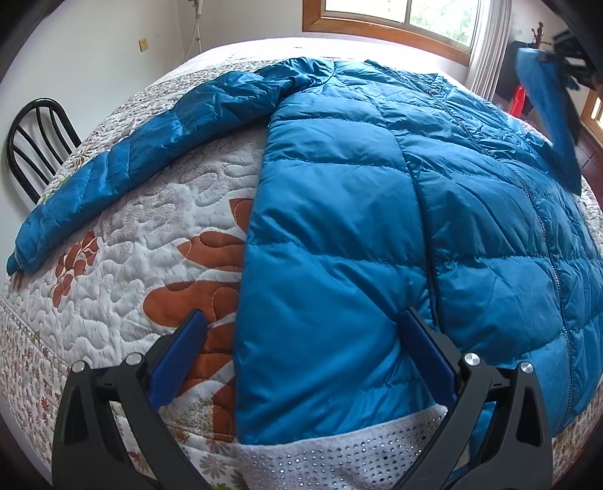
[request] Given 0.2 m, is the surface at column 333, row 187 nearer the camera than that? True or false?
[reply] True
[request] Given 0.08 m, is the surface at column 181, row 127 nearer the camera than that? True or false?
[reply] False
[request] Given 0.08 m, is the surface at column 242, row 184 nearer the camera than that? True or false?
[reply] False
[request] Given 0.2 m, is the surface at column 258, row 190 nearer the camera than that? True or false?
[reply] True
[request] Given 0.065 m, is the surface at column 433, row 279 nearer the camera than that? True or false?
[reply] False
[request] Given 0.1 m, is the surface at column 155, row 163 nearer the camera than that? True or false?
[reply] False
